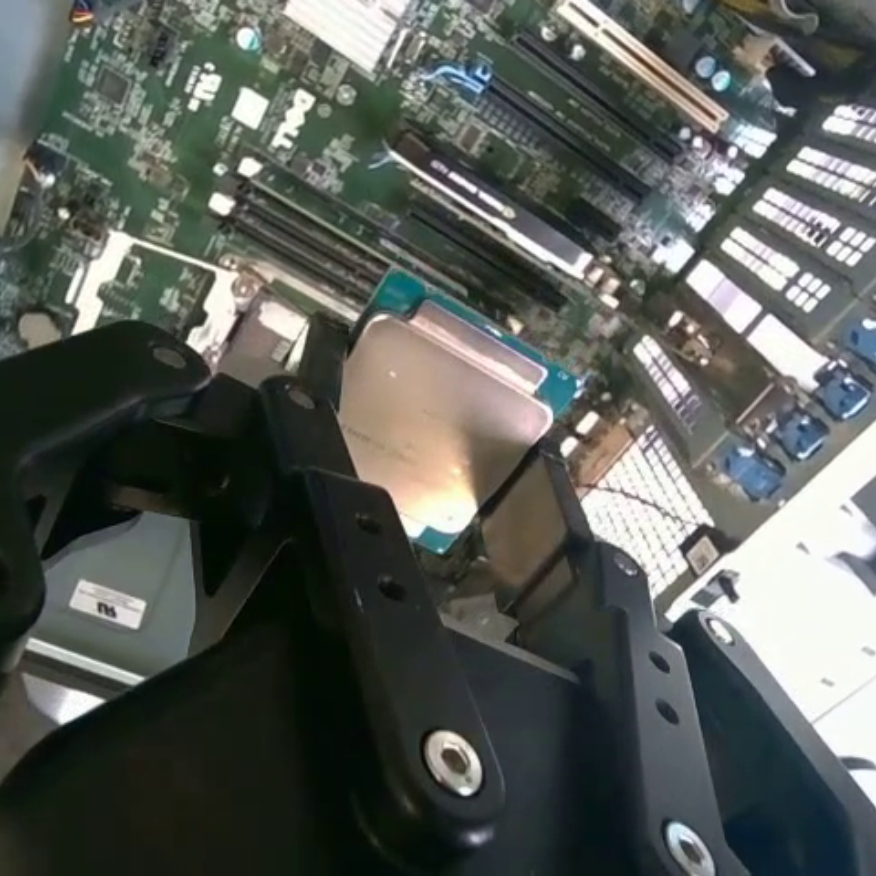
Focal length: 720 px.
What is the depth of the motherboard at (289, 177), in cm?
32.4
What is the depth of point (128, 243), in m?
0.310
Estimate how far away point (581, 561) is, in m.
0.119
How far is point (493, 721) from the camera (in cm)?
7.7
